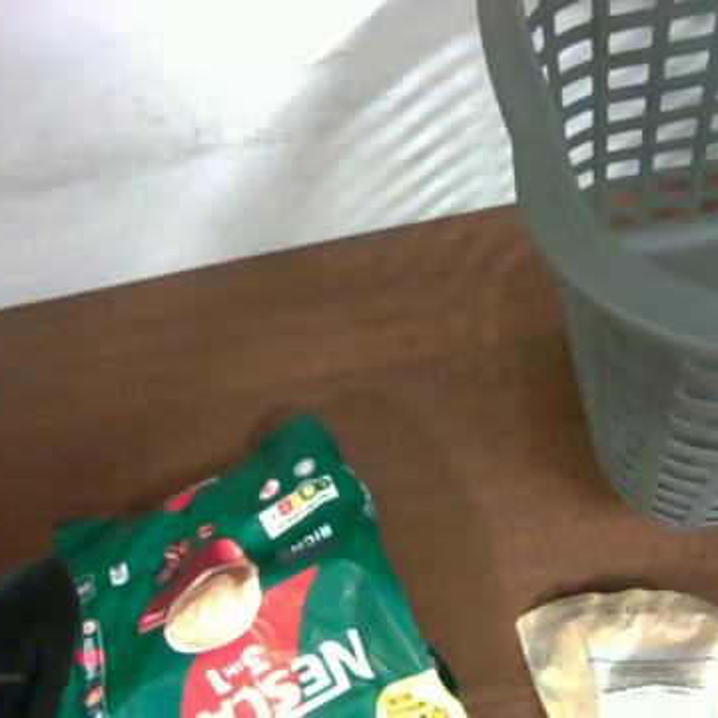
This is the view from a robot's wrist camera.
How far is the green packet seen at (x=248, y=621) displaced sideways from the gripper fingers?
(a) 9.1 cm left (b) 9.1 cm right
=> (a) 9.1 cm left
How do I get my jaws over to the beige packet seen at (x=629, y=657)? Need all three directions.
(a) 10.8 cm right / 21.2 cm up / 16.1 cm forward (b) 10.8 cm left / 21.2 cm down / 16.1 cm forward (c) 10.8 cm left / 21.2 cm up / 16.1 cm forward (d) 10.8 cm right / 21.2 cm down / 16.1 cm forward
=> (d) 10.8 cm right / 21.2 cm down / 16.1 cm forward
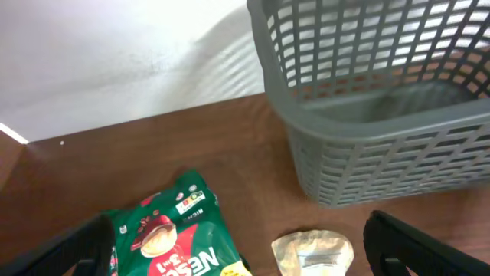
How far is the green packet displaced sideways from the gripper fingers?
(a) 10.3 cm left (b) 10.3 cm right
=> (a) 10.3 cm left
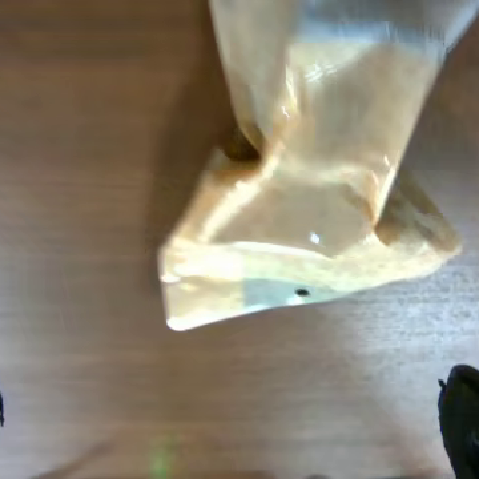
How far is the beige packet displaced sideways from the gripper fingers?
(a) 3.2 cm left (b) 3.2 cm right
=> (b) 3.2 cm right
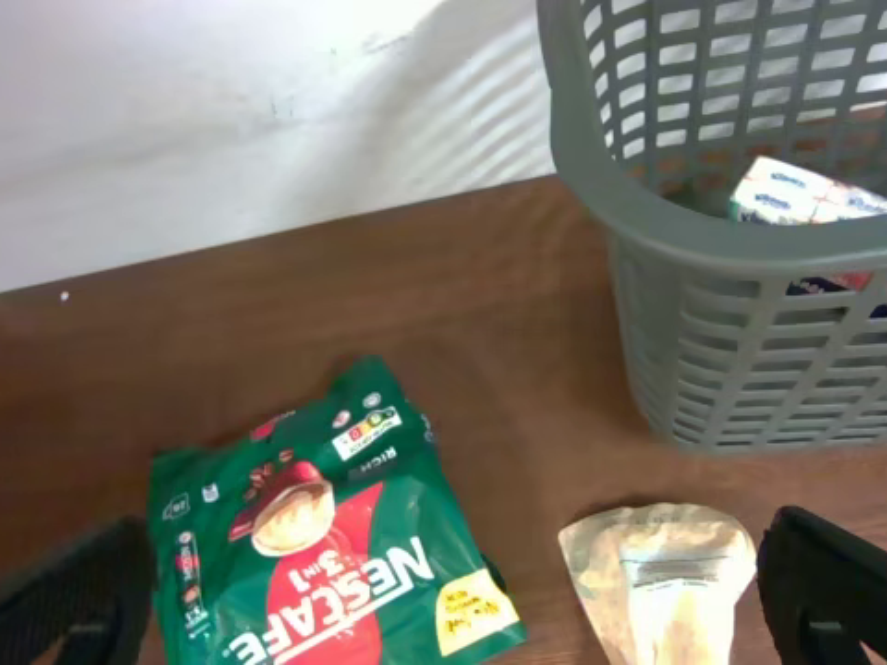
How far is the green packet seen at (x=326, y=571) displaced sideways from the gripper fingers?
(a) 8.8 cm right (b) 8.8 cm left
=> (b) 8.8 cm left
